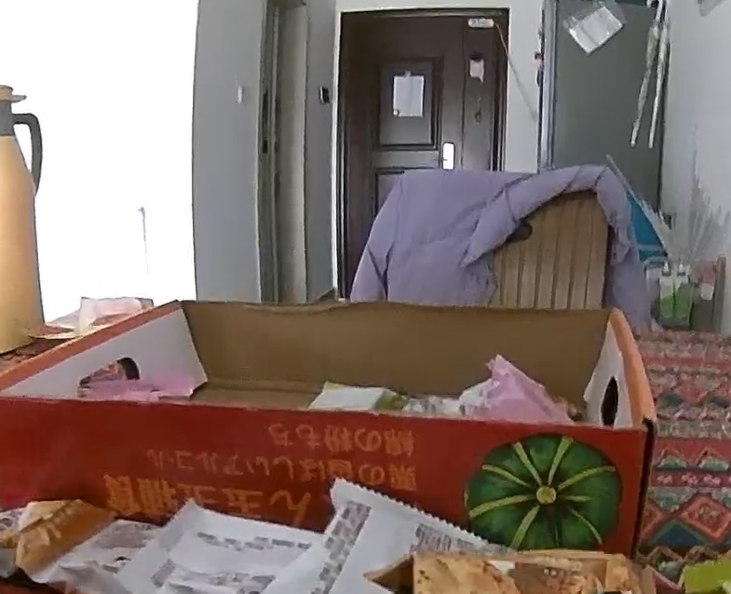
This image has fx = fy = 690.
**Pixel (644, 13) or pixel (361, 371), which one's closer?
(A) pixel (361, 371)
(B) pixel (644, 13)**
(A) pixel (361, 371)

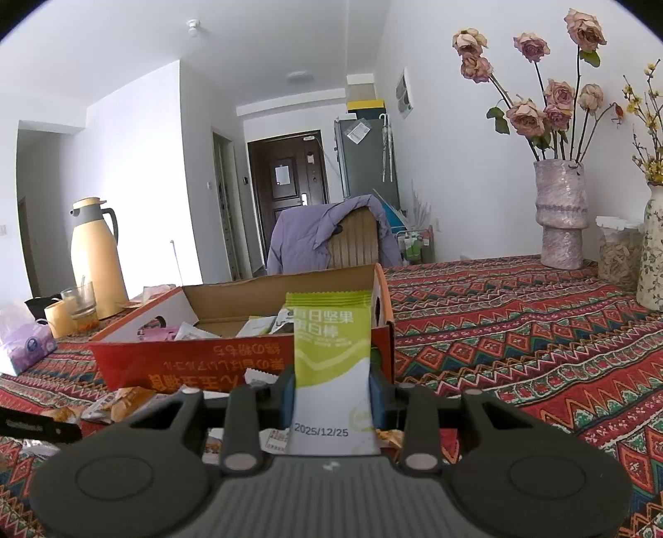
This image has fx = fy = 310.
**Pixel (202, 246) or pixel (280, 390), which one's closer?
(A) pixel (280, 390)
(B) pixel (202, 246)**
(A) pixel (280, 390)

